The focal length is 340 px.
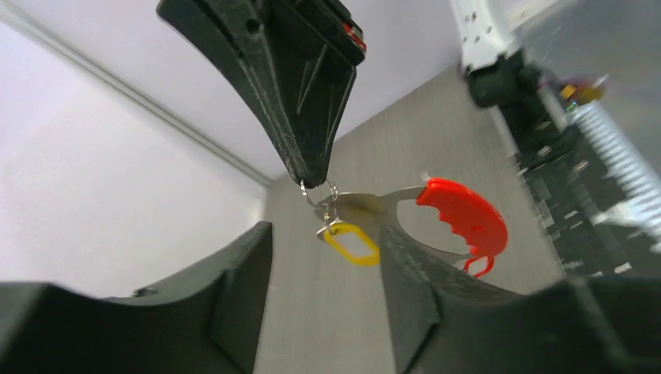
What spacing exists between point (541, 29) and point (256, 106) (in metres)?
0.697

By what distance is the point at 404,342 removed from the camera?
91 millimetres

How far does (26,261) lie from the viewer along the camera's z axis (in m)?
0.616

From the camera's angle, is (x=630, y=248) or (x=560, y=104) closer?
(x=630, y=248)

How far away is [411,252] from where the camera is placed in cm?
10.5

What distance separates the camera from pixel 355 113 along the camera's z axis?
3.028 ft

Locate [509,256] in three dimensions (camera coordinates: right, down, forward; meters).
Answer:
(0.250, 0.094, 0.466)

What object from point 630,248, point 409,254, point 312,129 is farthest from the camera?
point 630,248

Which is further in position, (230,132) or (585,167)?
(230,132)

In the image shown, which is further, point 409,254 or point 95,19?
point 95,19

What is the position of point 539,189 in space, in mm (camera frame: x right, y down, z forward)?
(302, 1, 484)

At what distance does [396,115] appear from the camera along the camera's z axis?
825 mm

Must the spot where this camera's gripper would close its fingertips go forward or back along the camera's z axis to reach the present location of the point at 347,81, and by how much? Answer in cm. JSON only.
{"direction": "forward", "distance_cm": 4.6}

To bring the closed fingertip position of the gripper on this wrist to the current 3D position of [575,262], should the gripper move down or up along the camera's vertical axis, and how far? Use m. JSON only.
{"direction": "down", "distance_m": 0.072}

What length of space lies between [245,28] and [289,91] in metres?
0.036

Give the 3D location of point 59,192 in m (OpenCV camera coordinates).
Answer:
(-0.568, 0.008, 0.699)

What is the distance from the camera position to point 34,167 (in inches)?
26.98

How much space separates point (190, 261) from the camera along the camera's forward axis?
86.7 centimetres

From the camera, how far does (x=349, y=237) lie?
0.589 feet

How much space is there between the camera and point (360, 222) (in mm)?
178

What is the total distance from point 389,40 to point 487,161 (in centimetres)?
37.7

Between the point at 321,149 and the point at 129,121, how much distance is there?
2.944 ft

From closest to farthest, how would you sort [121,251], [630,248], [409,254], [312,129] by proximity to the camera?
[409,254], [312,129], [630,248], [121,251]

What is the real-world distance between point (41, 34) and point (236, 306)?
1.037 meters

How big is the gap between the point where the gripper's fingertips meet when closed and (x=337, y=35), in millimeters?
109

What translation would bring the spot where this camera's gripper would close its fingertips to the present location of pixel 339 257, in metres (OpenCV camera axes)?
(0.022, 0.125, 0.557)

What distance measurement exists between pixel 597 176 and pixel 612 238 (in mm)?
89
